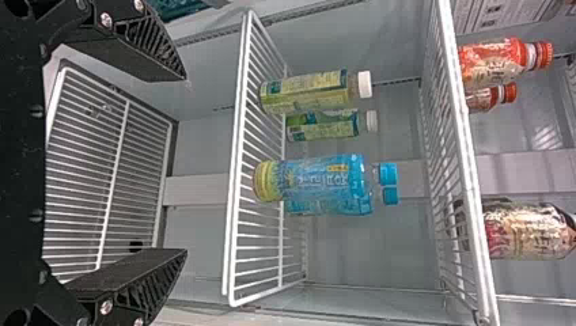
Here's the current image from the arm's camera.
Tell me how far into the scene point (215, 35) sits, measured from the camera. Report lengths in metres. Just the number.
0.558
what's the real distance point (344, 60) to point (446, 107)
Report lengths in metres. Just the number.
0.277
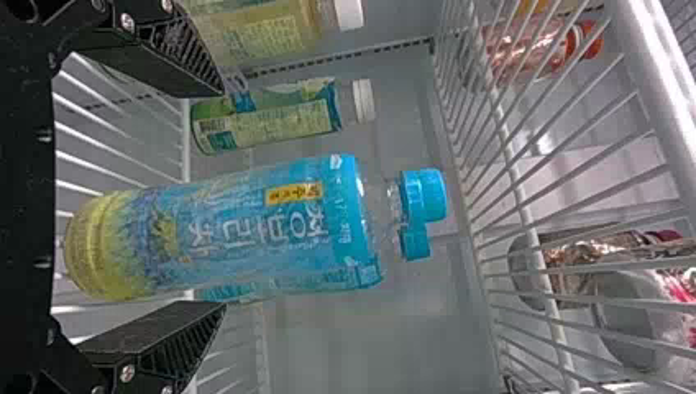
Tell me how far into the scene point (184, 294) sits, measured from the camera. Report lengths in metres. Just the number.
0.292
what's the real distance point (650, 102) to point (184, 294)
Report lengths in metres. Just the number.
0.317
